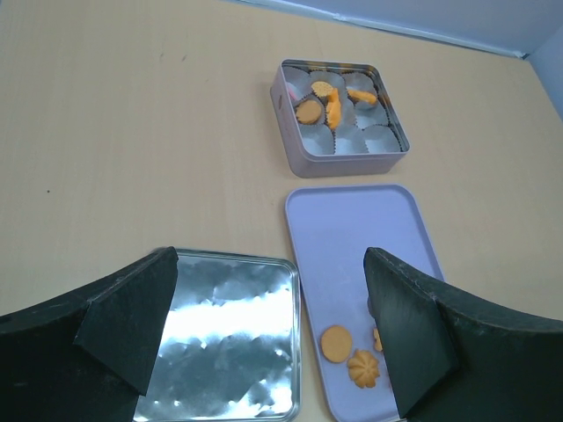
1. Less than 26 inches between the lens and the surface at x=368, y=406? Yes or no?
yes
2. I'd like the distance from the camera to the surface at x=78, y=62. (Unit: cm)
47.9 centimetres
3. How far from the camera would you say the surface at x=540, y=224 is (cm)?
61.6 centimetres
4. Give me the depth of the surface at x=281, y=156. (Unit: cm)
51.5 centimetres
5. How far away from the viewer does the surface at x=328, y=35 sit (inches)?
26.2 inches
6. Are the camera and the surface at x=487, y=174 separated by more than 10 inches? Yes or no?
yes
